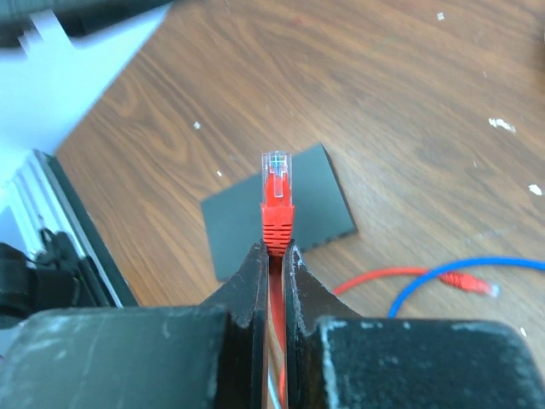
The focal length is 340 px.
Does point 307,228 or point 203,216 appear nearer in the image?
point 307,228

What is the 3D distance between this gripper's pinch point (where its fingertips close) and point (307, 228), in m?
0.19

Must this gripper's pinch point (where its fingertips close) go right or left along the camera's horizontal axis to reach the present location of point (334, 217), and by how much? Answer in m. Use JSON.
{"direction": "right", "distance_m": 0.055}

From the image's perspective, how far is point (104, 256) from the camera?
479mm

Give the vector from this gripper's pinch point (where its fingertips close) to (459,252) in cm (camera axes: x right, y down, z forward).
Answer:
(16.5, 2.1, 15.2)

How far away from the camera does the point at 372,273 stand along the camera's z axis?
1.058ft

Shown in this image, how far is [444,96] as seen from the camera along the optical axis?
0.34m

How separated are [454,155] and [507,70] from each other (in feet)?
0.32

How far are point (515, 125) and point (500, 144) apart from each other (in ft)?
0.07

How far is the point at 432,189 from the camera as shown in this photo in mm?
324

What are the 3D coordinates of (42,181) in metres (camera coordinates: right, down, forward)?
(-0.412, -0.048, 0.575)

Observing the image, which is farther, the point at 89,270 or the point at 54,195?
the point at 54,195

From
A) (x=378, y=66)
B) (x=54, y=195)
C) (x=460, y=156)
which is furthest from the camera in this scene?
(x=54, y=195)

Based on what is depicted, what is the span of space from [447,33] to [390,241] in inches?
9.18

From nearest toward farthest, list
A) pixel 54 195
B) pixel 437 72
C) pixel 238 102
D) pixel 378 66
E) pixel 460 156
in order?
pixel 460 156 < pixel 437 72 < pixel 378 66 < pixel 238 102 < pixel 54 195

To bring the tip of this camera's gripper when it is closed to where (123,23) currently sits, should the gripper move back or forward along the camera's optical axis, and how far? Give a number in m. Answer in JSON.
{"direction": "forward", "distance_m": 0.027}

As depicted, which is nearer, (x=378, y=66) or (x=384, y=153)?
(x=384, y=153)

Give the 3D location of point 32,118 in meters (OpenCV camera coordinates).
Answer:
(-0.423, -0.156, 0.567)

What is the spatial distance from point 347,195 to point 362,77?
14.1 cm

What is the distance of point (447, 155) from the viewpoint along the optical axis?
0.33 meters

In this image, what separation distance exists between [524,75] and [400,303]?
0.25m

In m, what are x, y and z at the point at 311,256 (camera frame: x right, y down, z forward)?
(0.034, 0.049, 0.356)

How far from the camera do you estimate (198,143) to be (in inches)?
18.01

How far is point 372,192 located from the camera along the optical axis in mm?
346

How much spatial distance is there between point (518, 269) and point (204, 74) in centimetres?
44.8

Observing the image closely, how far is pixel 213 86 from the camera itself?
0.47 meters

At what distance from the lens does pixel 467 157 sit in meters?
0.32
